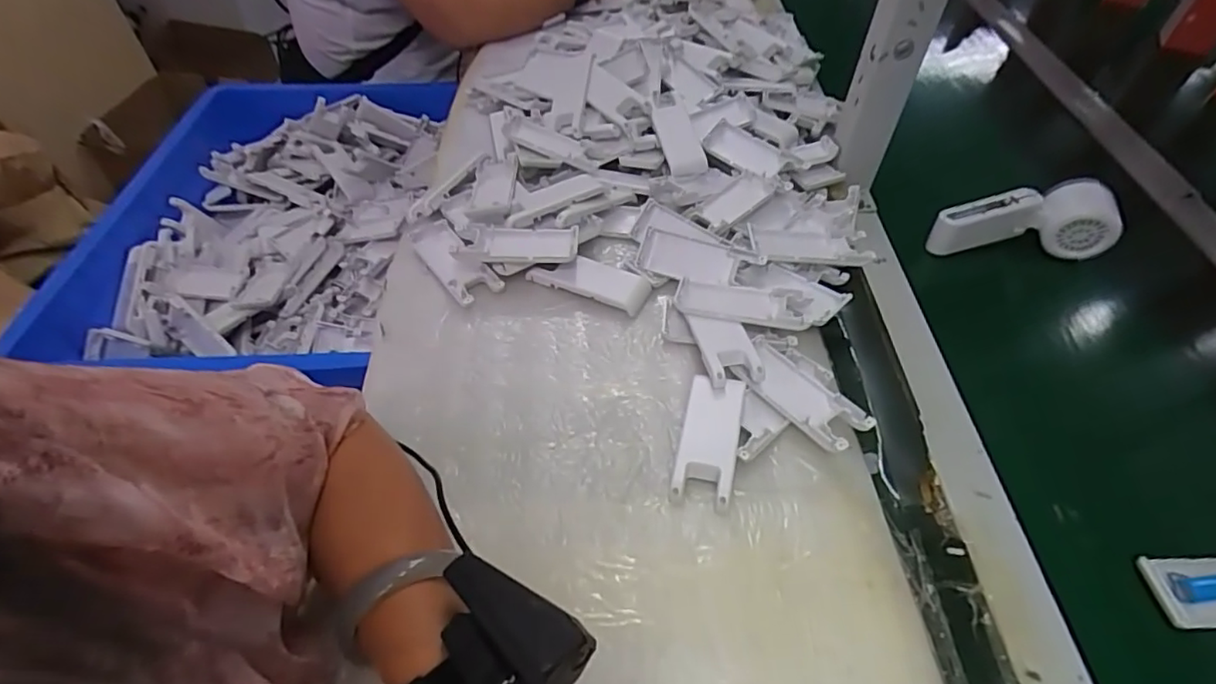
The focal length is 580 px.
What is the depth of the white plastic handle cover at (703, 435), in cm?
39.8
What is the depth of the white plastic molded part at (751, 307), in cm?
45.9
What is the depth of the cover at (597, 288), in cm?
50.1
